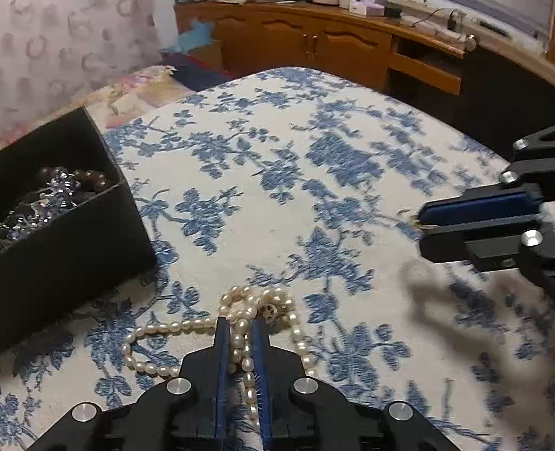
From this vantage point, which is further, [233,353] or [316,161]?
[316,161]

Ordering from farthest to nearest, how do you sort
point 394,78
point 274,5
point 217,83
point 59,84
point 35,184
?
point 59,84 > point 274,5 > point 394,78 > point 217,83 > point 35,184

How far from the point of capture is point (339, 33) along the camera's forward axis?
1.153 meters

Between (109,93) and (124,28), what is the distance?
36.41 inches

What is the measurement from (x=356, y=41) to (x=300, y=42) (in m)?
0.304

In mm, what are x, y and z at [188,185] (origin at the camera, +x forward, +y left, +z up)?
(202, 60, 28)

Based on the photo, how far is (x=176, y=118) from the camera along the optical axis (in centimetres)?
27.4

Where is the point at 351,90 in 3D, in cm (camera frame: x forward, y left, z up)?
(33.1, -9.1, 16.0)

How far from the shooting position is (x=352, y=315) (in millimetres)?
139

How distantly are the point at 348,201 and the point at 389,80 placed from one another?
1229mm

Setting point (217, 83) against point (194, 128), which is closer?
point (194, 128)

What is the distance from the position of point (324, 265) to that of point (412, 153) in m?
0.149

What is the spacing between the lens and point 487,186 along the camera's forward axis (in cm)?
11.2

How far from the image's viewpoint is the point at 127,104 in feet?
3.108

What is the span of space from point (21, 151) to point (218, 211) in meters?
0.158

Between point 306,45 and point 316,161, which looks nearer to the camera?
point 316,161

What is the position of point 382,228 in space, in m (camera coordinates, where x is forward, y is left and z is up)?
(0.178, -0.064, -0.001)

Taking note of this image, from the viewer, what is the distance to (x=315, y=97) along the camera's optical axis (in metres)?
0.309

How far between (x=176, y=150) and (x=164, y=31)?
83.87 inches

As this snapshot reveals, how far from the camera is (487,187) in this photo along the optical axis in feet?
0.366

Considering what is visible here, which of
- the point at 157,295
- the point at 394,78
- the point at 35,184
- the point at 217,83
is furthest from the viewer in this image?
the point at 394,78

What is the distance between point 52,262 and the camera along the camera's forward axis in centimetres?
10.7

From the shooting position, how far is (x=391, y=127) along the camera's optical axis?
0.891 ft
